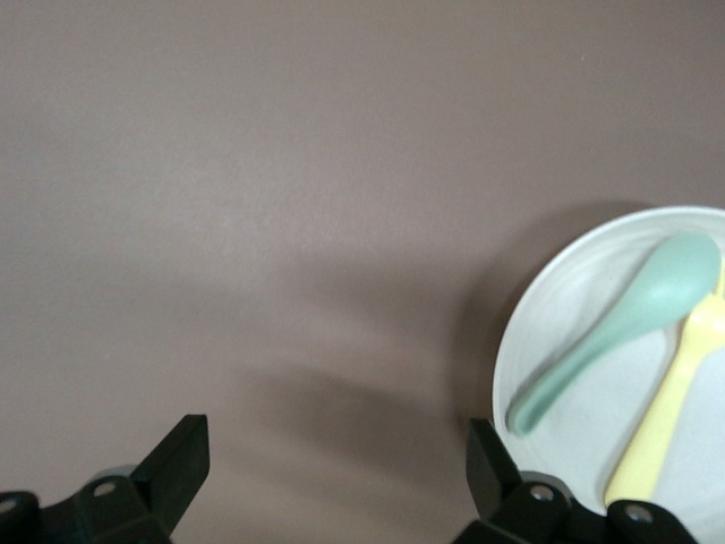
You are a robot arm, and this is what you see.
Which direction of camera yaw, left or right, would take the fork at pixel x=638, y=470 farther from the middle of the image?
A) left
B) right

A)

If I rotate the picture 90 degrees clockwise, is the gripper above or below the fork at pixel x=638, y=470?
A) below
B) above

B)

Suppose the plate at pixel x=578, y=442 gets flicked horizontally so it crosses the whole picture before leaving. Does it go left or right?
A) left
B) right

A)

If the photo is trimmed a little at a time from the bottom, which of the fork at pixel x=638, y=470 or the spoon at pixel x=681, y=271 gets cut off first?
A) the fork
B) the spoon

A)

